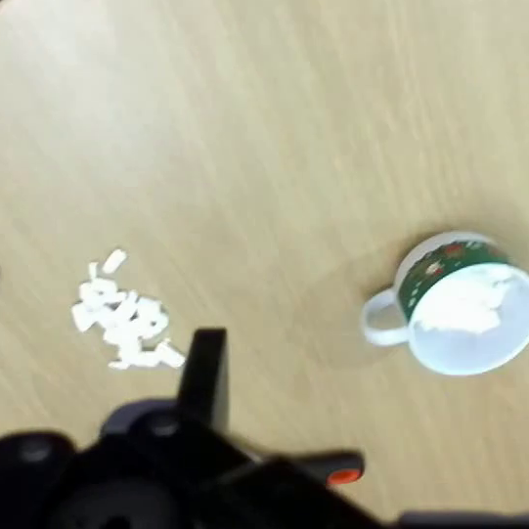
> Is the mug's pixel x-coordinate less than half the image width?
no
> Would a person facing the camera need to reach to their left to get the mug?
yes
